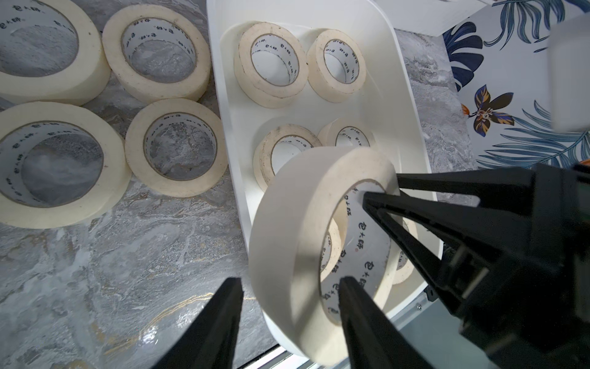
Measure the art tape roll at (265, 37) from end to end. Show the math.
Real span ≈ 12.0 cm
Edge pixels: (246, 94), (293, 35)
Span in the image = sqrt((293 - 246)^2 + (94 - 35)^2) = 75 px
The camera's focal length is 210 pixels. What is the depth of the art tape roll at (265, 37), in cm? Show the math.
Distance = focal length * real span / span in the image = 210 * 12.0 / 75 = 33.6 cm
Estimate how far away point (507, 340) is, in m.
0.102
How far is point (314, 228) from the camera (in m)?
0.103
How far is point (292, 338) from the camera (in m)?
0.103
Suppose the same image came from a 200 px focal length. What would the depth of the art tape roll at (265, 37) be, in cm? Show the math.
Distance = focal length * real span / span in the image = 200 * 12.0 / 75 = 32.0 cm
